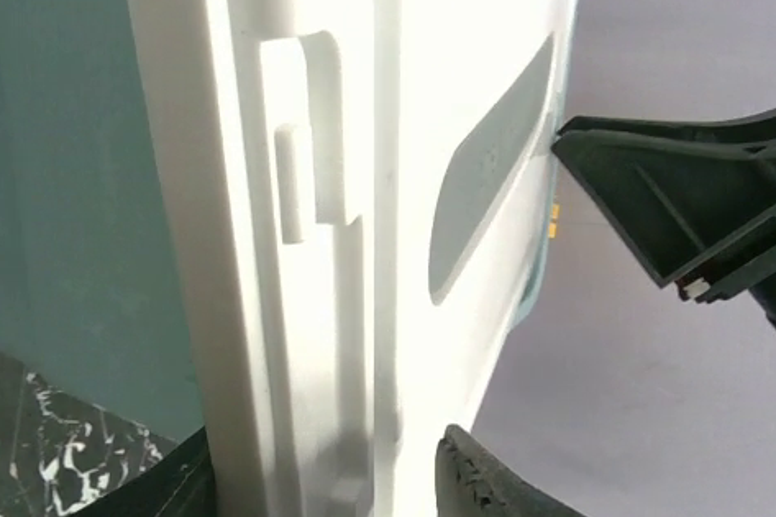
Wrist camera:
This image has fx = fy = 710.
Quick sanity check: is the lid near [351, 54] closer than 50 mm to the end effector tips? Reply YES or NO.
NO
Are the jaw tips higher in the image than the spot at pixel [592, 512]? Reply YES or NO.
YES
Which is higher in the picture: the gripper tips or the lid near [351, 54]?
the lid near [351, 54]
